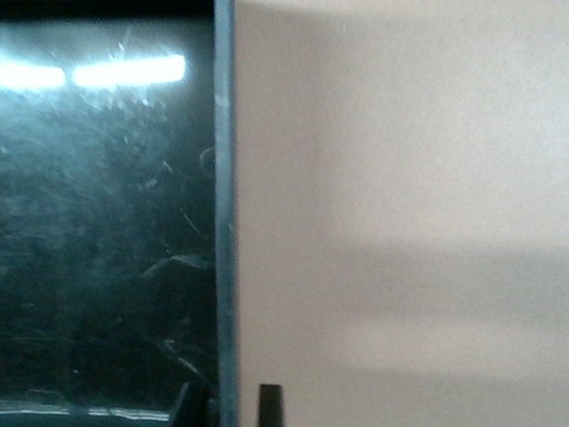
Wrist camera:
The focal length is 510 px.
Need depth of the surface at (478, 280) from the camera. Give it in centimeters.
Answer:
21.2 centimeters
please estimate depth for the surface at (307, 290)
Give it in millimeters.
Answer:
212 millimeters
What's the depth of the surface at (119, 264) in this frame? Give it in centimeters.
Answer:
19.2 centimeters
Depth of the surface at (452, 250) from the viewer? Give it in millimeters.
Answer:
211 millimeters
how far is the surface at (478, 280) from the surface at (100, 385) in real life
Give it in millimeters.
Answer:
160 millimeters
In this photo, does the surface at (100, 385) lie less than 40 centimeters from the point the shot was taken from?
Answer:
yes
